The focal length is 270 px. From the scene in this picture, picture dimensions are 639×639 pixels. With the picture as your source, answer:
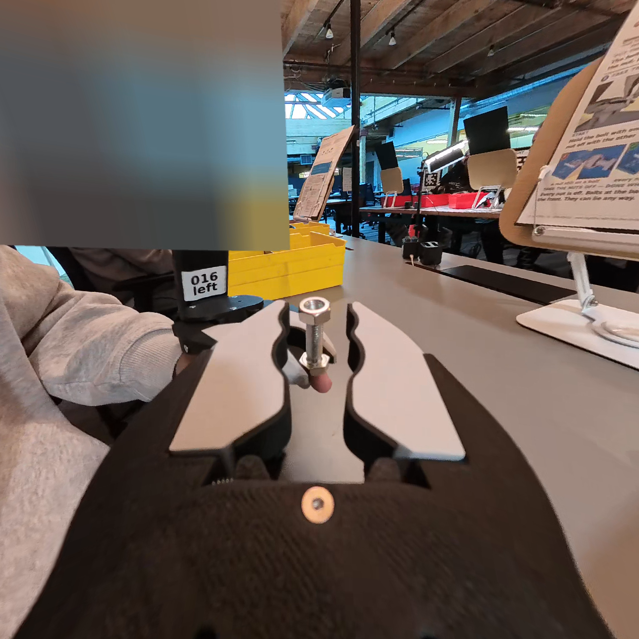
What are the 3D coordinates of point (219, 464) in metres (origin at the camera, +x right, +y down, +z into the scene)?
(-0.023, 0.034, 0.062)

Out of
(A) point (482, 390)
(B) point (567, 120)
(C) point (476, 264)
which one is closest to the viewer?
(A) point (482, 390)

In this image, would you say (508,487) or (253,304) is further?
(253,304)

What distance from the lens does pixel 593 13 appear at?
4.339 m

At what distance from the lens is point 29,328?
0.936 feet

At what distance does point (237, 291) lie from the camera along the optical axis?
0.538 metres

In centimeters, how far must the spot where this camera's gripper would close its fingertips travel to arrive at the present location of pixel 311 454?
15.5

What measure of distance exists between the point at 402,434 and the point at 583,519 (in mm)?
214

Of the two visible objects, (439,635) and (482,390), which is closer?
(439,635)

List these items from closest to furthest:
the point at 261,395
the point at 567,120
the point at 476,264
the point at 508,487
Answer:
the point at 508,487 < the point at 261,395 < the point at 567,120 < the point at 476,264

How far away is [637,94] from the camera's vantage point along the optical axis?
0.295 metres

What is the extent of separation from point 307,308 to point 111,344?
0.859 ft

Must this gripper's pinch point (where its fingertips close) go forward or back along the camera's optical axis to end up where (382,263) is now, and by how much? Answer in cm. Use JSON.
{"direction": "forward", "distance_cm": 66.4}

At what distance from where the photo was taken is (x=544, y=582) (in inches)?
1.76

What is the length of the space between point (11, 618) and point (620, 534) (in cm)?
35.5

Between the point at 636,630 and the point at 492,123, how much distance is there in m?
2.172

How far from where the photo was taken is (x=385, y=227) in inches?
138.25

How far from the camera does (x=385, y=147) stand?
2.562 metres

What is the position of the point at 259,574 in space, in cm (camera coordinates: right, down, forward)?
(-0.9, 4.0, 4.2)

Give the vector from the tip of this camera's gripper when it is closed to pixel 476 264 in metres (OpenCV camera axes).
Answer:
(0.423, -0.142, 0.577)

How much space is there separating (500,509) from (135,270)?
1182 millimetres

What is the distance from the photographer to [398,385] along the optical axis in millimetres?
83

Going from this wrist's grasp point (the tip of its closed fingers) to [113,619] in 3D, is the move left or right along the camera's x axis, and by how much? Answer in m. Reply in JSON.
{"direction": "left", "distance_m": 0.029}

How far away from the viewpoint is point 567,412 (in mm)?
256

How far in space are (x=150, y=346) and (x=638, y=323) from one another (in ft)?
2.069

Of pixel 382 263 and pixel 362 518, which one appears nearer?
pixel 362 518

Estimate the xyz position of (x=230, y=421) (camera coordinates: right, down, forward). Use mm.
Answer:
(-23, 27, 70)
